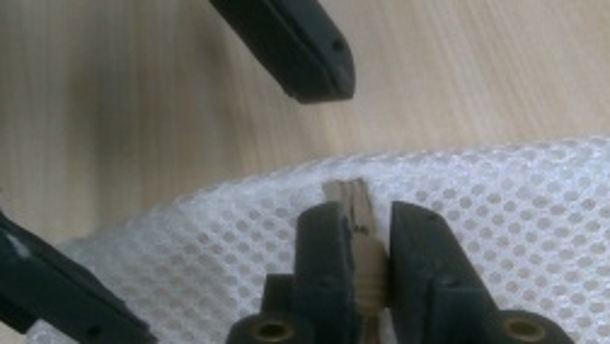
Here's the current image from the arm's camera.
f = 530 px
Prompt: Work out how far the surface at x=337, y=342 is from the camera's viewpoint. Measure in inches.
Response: around 2.7 inches

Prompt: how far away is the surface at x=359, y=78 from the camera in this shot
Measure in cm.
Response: around 14.8 centimeters

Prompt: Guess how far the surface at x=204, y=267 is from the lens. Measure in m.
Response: around 0.130 meters

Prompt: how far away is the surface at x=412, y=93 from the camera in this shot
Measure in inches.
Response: around 5.7 inches

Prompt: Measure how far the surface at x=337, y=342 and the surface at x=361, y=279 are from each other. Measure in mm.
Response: around 28 millimeters

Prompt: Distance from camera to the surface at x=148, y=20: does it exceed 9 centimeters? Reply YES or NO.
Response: YES

